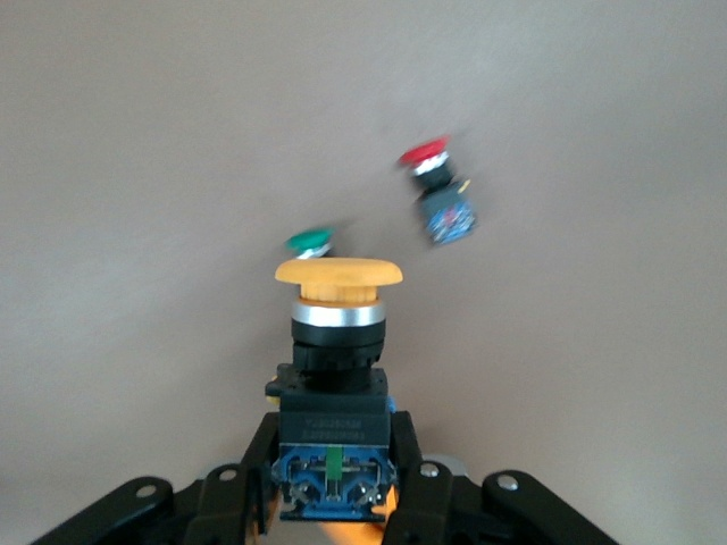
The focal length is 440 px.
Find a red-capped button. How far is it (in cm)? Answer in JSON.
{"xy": [433, 148], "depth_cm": 34.2}
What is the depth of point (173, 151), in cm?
37.2
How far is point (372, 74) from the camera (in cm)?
34.7
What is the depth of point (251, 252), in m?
0.39
